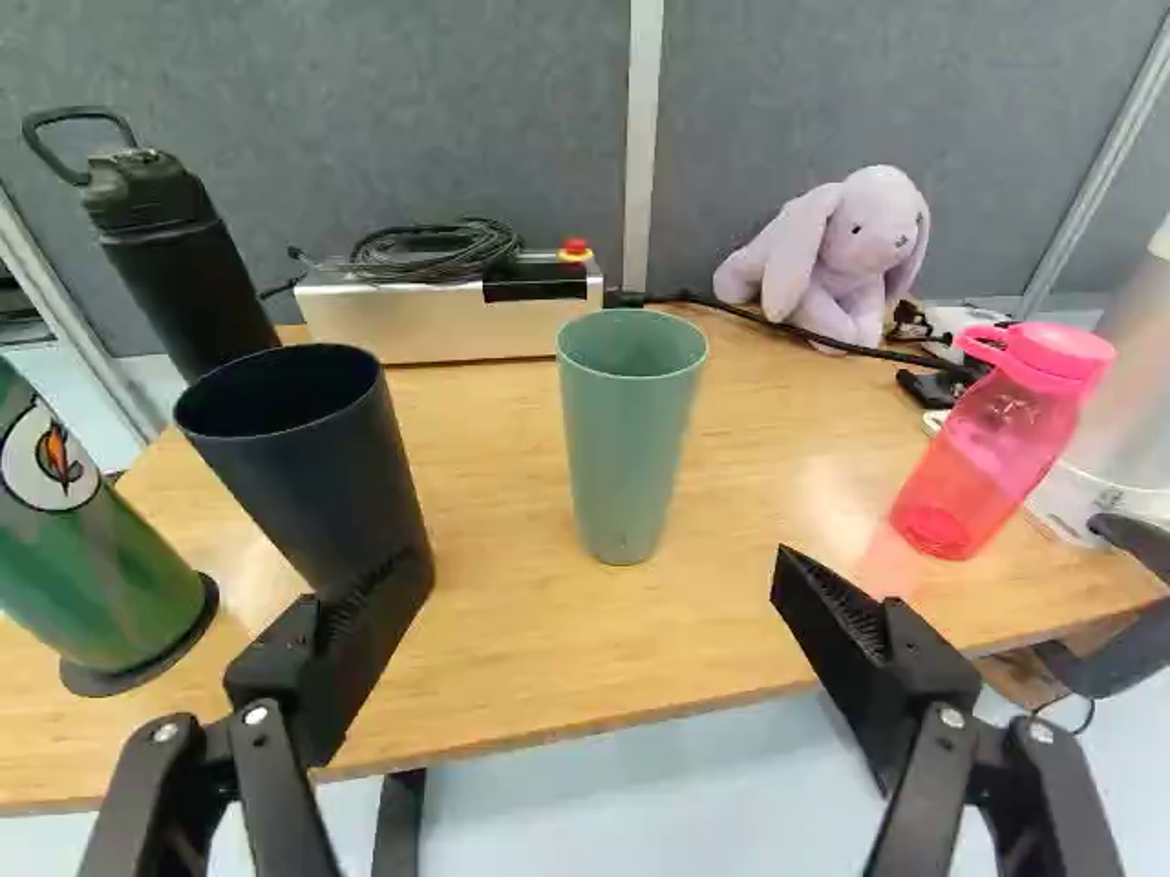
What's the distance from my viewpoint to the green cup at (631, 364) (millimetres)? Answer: Close to 298 millimetres.
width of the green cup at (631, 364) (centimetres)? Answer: Something like 7.0 centimetres.
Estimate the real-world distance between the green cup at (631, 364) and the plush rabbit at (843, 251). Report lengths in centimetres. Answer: 39.6 centimetres or so.
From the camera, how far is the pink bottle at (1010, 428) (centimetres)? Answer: Estimated at 27.0 centimetres.
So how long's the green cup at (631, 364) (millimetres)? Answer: Looks like 175 millimetres.
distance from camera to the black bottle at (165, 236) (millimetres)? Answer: Somewhere near 266 millimetres.
